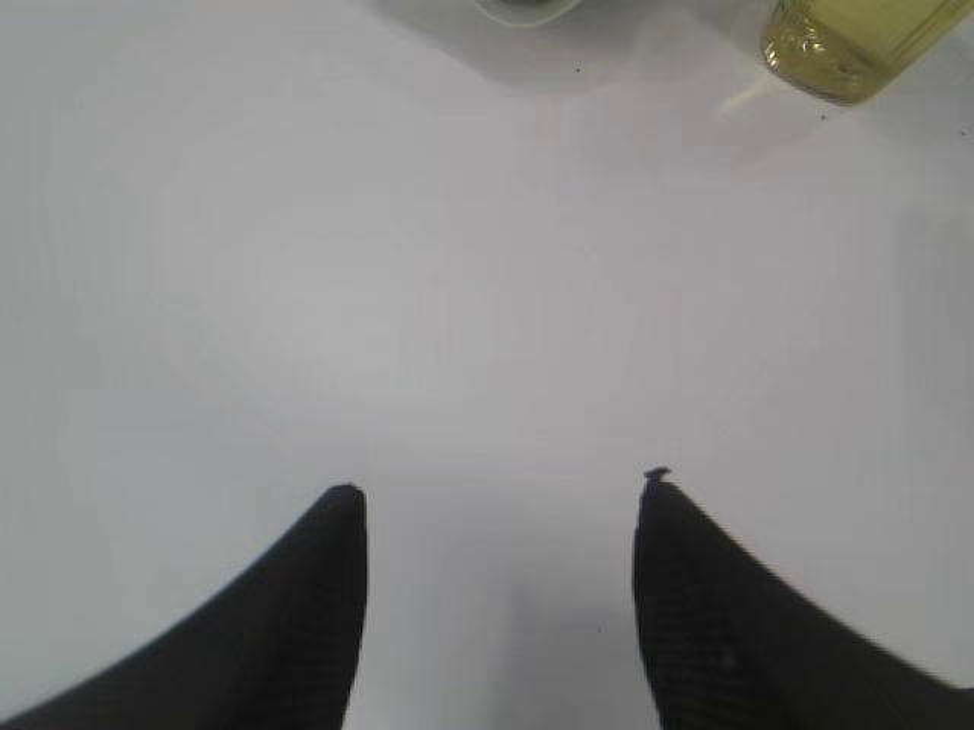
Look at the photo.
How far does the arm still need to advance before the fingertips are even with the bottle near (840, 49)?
Looks like 252 mm.
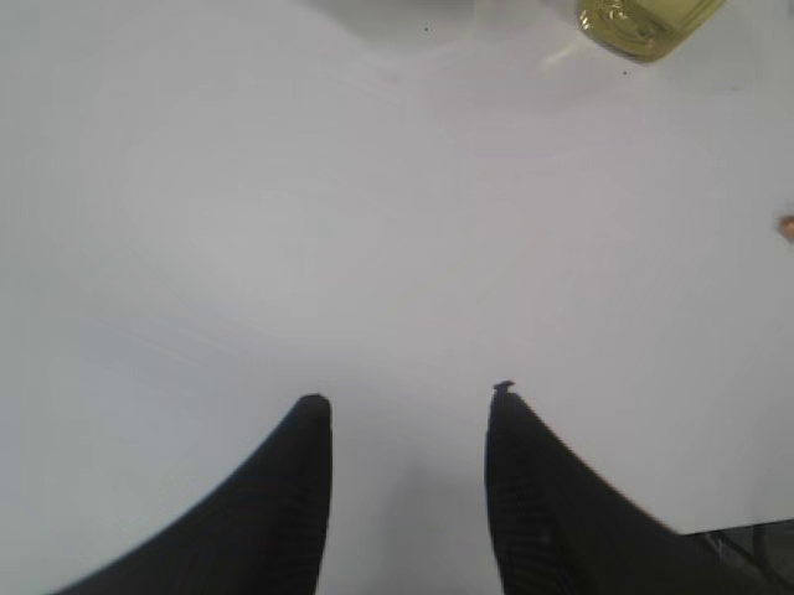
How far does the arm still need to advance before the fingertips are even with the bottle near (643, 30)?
Looks like 261 mm.
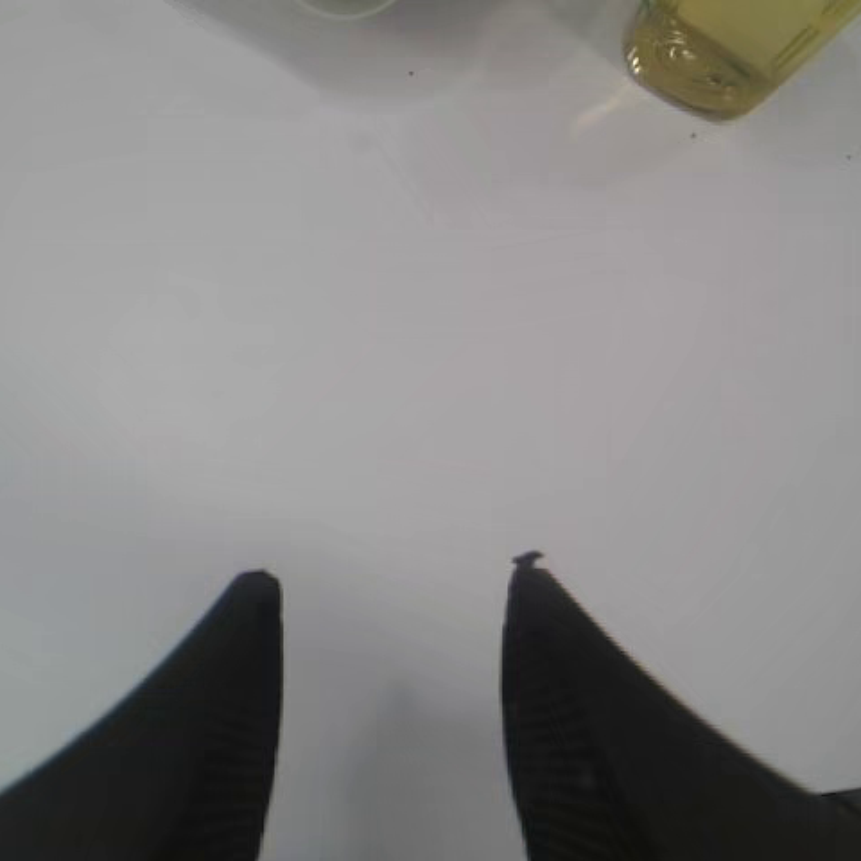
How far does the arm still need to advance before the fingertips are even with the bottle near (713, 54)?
Looks like 258 mm.
